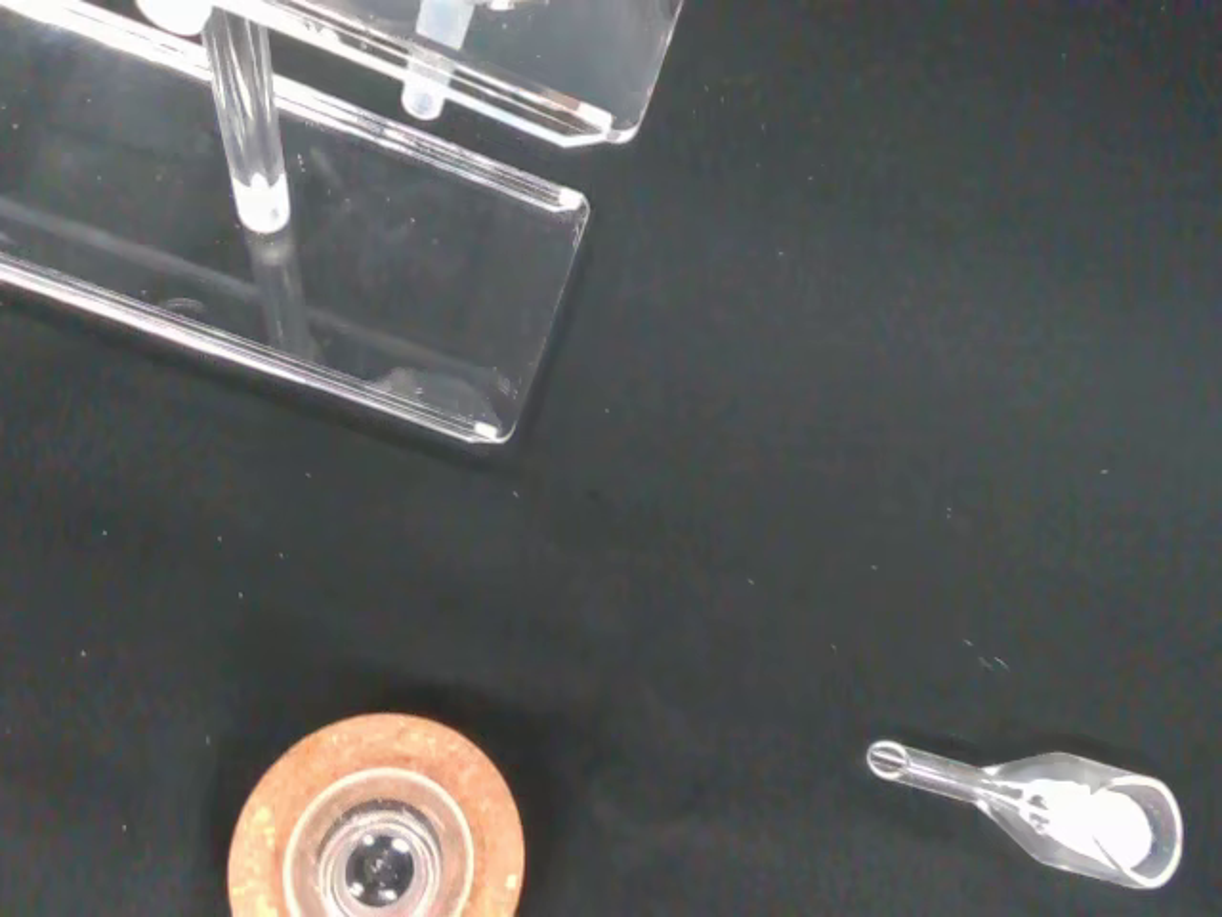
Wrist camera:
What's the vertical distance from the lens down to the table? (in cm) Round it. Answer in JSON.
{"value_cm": 37}
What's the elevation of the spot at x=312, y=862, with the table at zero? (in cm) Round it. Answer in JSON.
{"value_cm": 3}
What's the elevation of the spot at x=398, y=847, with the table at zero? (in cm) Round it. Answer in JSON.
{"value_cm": 4}
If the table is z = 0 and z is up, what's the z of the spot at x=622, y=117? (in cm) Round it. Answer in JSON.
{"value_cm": 18}
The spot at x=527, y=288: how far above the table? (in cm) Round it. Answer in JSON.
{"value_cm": 0}
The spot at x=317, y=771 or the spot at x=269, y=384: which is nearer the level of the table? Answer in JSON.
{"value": "spot at x=269, y=384"}
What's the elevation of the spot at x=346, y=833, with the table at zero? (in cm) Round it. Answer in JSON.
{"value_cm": 3}
